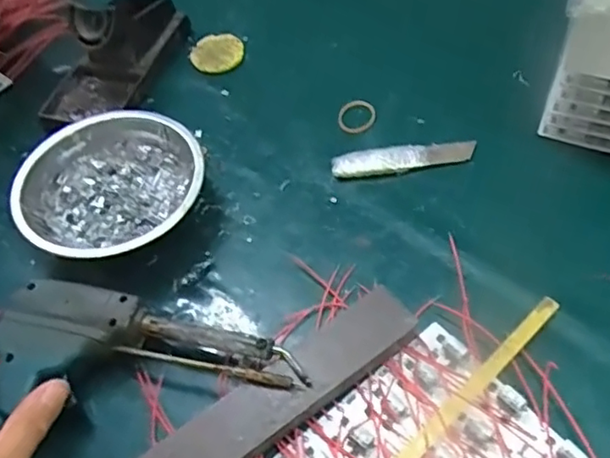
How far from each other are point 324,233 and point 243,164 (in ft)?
0.291

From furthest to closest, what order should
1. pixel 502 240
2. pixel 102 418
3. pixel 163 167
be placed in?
1. pixel 163 167
2. pixel 502 240
3. pixel 102 418

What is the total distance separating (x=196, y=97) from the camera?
0.516m

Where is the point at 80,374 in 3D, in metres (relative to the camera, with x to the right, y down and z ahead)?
(-0.132, 0.086, 0.362)

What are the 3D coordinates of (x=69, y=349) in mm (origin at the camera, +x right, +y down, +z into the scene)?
(-137, 70, 359)

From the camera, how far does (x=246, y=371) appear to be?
346mm

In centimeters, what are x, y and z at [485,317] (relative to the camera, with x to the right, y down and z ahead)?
(11.0, 5.4, 37.7)

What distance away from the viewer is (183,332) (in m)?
0.363

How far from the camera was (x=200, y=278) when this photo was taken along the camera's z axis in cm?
41.1

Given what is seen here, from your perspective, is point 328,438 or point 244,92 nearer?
point 328,438

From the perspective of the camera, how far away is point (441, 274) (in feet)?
1.297

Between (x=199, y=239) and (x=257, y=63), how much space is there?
0.182 m

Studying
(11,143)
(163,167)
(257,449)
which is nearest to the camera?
(257,449)

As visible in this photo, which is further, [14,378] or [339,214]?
[339,214]

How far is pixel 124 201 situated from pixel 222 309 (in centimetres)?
11.7

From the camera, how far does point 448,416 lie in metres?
0.335

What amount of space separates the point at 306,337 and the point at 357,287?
1.93 inches

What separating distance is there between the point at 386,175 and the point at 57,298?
0.779 ft

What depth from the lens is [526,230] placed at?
0.411 meters

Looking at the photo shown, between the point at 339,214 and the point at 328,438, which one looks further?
the point at 339,214

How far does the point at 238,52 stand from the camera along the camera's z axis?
0.536m

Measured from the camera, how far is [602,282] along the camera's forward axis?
385 mm

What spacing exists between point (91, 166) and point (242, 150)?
0.371 feet
